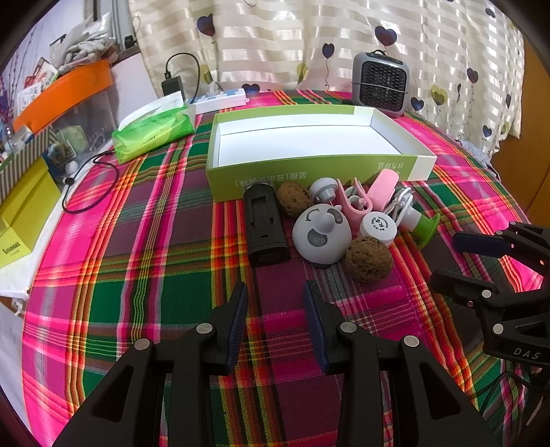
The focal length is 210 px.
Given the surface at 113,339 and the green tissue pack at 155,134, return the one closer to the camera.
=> The surface at 113,339.
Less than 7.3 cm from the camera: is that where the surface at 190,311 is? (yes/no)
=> No.
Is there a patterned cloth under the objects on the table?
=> Yes, there is.
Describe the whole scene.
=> A table covered with a colourful plaid cloth holds a green box with a white inside, and a group of small objects sits in front of it, including a black block, a white ball-like item and brown round items. Black gripper fingers reach in from the bottom, and another black robotic part is at the right. Behind the table are a pale curtain with dark hearts, a small grey appliance and some clutter on the left.
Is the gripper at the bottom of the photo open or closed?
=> It is open.
